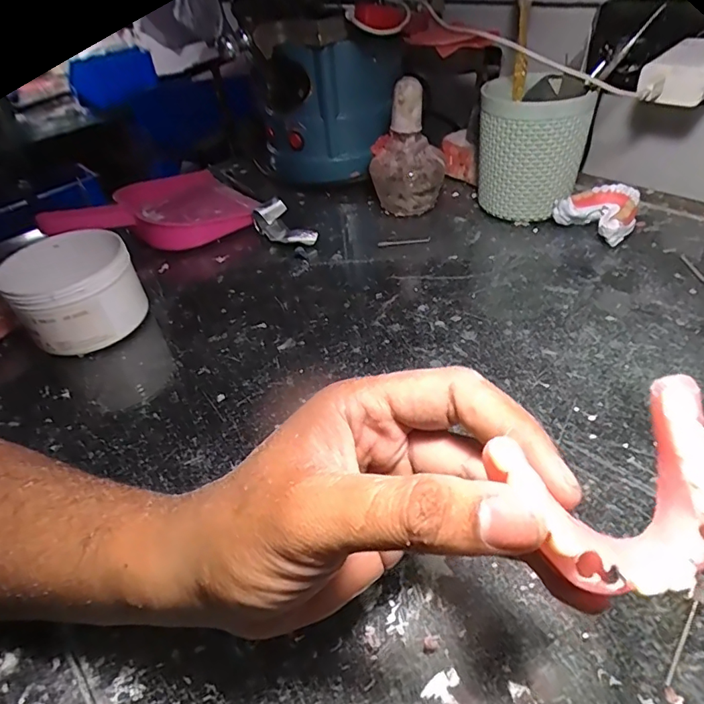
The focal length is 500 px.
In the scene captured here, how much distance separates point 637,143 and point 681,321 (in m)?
0.253

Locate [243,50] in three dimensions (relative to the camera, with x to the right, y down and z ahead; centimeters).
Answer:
(-10.1, -27.9, 45.9)

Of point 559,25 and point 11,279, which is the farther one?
point 559,25

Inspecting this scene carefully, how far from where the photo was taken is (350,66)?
0.488 metres

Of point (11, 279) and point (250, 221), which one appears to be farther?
point (250, 221)

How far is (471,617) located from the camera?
21.7 centimetres

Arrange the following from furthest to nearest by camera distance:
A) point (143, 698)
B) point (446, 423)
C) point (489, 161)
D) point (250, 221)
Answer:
point (250, 221) > point (489, 161) > point (143, 698) > point (446, 423)

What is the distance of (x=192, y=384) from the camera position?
350mm

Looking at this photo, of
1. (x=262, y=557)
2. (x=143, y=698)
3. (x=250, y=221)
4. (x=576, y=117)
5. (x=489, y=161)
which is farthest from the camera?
(x=250, y=221)

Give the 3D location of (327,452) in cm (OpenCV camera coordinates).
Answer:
(-0.8, 3.4, 16.5)

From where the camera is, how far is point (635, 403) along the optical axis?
29.9 centimetres

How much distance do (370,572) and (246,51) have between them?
470 mm

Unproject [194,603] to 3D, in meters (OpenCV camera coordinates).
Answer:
(-0.052, 0.084, 0.165)

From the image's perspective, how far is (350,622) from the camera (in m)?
0.219

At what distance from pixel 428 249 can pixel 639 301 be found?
0.579ft

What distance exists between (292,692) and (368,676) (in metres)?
0.031

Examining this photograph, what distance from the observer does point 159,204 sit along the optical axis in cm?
62.4

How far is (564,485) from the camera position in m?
0.137

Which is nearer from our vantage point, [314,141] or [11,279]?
[11,279]

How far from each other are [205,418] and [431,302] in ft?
0.629

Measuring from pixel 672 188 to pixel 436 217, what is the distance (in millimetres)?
239

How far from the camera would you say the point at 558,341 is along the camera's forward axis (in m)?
0.344

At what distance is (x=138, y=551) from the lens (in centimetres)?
17.5
